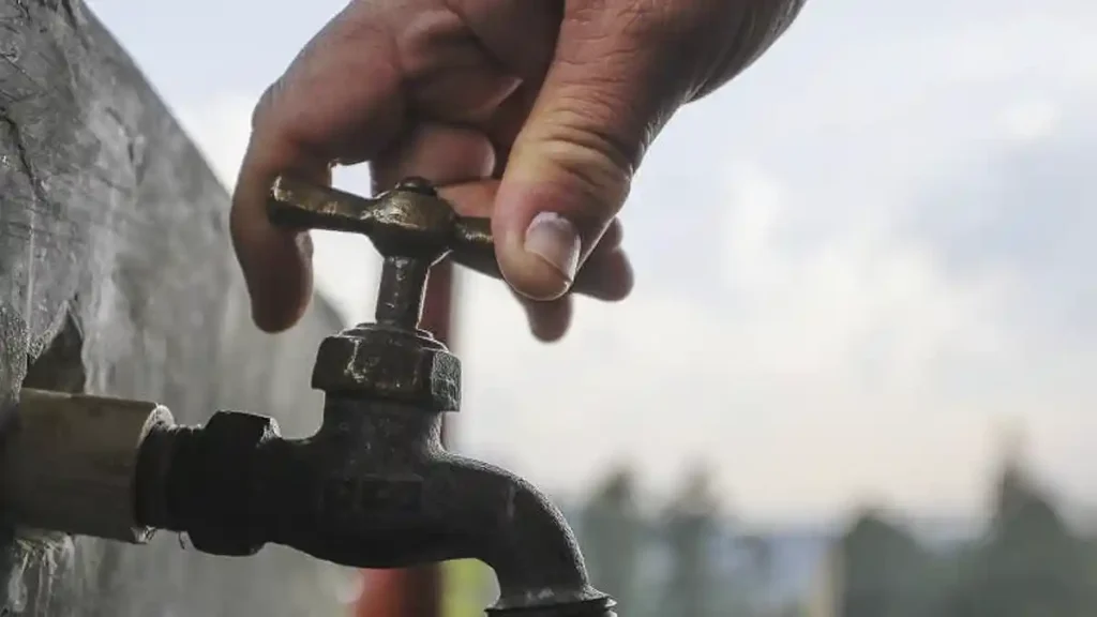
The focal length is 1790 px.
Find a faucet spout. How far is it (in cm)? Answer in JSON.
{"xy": [519, 540], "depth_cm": 34.1}
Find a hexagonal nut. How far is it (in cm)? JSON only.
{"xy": [390, 369], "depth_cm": 33.8}
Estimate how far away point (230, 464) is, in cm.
33.4
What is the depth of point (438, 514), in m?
0.34
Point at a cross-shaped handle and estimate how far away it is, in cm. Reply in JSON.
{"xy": [390, 230], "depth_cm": 34.4}
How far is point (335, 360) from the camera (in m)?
0.34
